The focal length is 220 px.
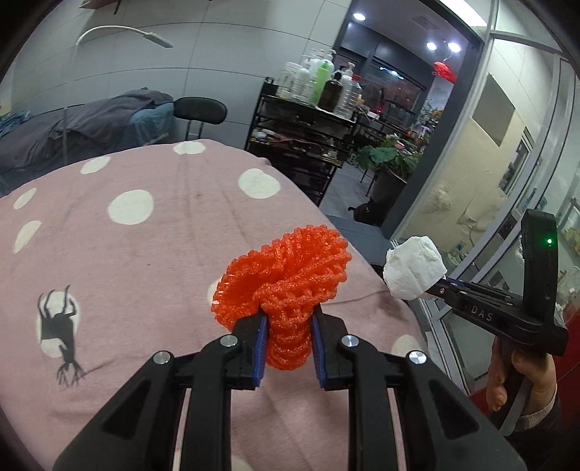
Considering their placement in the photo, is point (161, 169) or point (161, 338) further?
point (161, 169)

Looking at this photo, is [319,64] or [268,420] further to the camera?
[319,64]

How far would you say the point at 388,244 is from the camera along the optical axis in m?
1.75

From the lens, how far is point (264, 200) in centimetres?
30.8

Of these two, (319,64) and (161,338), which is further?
(319,64)

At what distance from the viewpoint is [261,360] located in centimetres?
7.8

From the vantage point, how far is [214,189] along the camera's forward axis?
0.986 ft

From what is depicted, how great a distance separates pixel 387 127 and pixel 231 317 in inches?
182.82

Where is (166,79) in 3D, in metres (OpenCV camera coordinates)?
(-0.696, -0.923, 0.848)

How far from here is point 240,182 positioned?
0.32 m

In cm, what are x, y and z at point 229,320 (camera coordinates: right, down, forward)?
(-3.2, 4.1, 11.0)

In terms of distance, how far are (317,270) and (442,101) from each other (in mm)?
4870

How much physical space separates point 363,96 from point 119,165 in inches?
177.69

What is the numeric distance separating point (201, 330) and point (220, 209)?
16.6cm

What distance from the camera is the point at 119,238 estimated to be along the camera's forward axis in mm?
201

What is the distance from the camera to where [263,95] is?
1.988 ft

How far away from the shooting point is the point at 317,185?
0.84 metres

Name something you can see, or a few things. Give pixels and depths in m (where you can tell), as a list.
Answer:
- orange foam net (286, 275)
- pink dotted blanket (145, 254): 0.207 m
